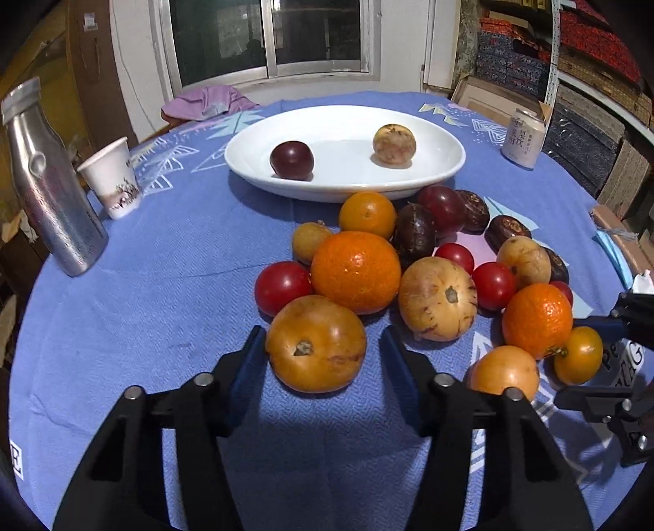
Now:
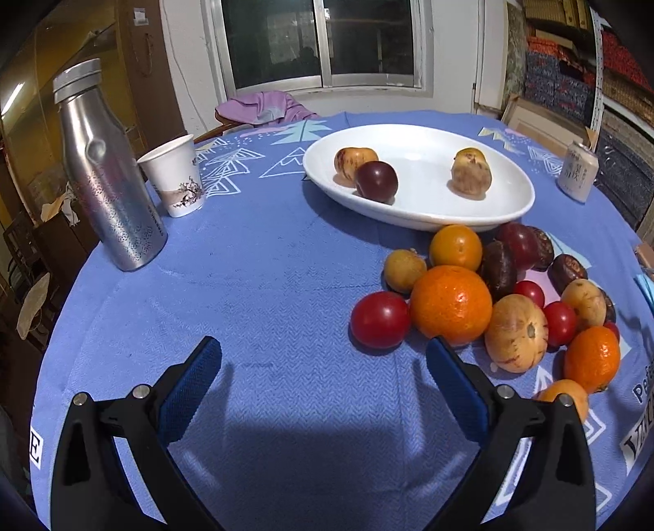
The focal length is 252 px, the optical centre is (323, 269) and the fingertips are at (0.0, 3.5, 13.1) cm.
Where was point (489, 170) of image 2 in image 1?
[411, 137]
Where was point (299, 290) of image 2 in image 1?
[215, 273]
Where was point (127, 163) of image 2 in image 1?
[65, 172]
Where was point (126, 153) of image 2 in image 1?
[63, 164]
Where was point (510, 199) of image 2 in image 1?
[437, 163]
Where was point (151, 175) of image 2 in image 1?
[90, 181]
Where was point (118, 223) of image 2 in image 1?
[61, 230]
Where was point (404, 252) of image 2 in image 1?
[310, 225]
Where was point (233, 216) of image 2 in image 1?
[164, 211]
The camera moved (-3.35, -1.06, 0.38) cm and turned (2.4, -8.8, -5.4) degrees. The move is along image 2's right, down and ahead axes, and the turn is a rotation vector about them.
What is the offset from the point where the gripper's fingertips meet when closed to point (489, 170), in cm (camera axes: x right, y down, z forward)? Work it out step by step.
Match in image 1: (411, 137)
Lens distortion: too large to triangulate
Depth ≈ 19.6 cm
Right of the camera ≈ 16.5 cm
Down from the camera ≈ -9.8 cm
Offset = (right, down, depth) − fingertips = (16.5, -9.8, 19.6) − (0.0, 3.5, 13.1) = (16.5, -13.3, 6.5) cm
Is that point where the fingertips would close? no
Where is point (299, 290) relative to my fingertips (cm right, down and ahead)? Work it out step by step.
Match in image 1: (215, 273)
Lens distortion: too large to triangulate
Depth ≈ 17.0 cm
Right of the camera = (x − centre x) × depth ÷ focal length = (299 − 323) × 17.0 ÷ 252 = -1.6 cm
Down from the camera = (y − centre y) × depth ÷ focal length = (290 − 269) × 17.0 ÷ 252 = 1.4 cm
Offset = (right, down, depth) − fingertips = (-1.6, 1.4, 17.0) − (0.0, 3.5, 13.1) = (-1.6, -2.1, 3.9) cm
Is that point where the fingertips would close? no
